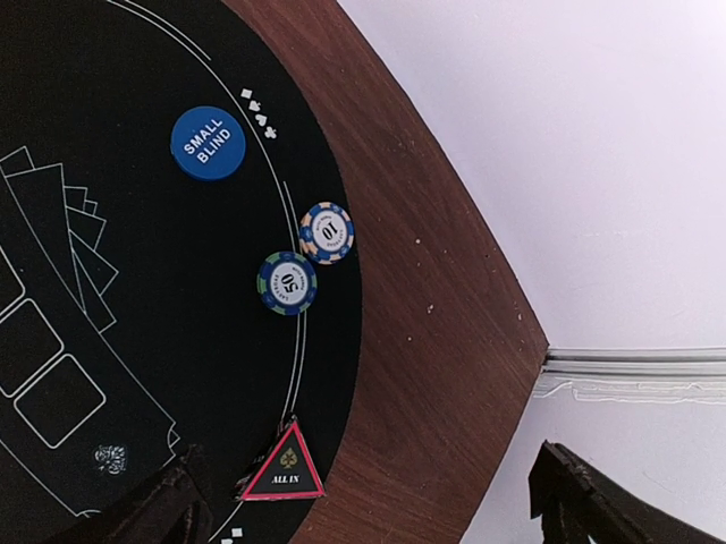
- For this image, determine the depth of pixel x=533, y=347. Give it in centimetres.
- 45.1 centimetres
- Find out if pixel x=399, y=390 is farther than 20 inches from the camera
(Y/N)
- N
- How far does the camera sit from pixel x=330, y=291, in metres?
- 0.263 metres
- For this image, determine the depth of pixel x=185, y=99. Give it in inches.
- 8.1 inches
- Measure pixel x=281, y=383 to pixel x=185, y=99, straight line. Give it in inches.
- 7.5 inches
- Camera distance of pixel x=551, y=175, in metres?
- 0.330 metres
